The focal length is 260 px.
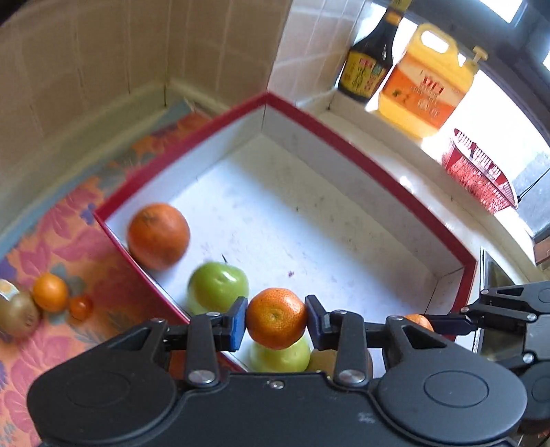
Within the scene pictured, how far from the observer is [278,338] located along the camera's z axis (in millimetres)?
124

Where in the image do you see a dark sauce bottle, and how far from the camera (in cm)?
[370,58], 36.4 cm

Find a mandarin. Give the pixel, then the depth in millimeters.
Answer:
(275, 317), 126 millimeters

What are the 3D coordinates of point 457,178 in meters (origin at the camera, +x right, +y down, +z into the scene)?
(0.356, -0.123, 0.405)

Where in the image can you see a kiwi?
(17,315)

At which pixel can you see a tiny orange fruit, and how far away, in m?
(80,306), 0.175 m

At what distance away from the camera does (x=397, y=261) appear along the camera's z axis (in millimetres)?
278

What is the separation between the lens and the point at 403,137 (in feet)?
1.441

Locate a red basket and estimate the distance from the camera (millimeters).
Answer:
(477, 171), 361 millimeters

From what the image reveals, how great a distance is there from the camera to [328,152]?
268 millimetres

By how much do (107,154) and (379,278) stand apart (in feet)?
1.256

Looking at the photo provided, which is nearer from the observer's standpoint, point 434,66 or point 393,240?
point 393,240

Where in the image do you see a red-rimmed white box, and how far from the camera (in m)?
[369,163], 0.244 m

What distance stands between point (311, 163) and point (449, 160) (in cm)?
31.5

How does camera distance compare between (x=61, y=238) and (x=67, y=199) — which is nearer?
(x=61, y=238)

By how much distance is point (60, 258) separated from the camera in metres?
0.198

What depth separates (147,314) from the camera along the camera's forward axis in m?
0.204

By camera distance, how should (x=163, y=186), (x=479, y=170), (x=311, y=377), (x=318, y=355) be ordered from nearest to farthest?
1. (x=311, y=377)
2. (x=318, y=355)
3. (x=163, y=186)
4. (x=479, y=170)

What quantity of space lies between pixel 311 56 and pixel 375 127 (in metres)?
0.223

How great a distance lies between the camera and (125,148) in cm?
28.3

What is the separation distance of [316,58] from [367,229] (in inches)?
10.48

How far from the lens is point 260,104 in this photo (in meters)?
0.261

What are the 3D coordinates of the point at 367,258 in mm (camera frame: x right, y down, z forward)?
(100, 19, 272)
